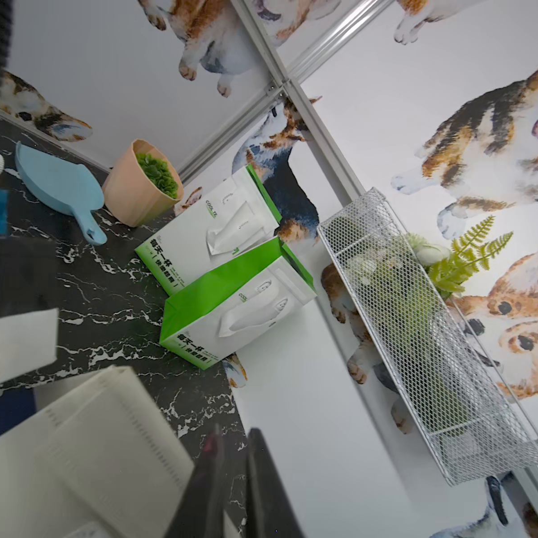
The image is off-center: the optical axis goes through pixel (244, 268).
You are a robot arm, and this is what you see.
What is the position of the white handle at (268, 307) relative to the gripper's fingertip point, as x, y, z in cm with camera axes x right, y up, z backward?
(5.1, -0.2, -39.3)
